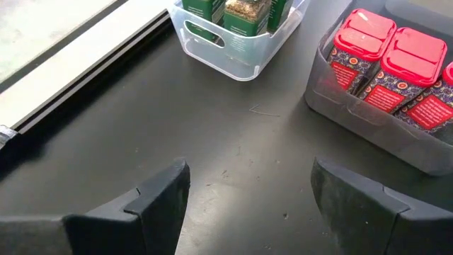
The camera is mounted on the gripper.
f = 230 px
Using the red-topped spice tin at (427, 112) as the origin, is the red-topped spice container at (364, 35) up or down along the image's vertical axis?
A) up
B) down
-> A) up
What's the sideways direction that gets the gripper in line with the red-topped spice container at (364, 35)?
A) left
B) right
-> B) right
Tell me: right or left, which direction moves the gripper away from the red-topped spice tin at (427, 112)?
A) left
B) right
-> A) left
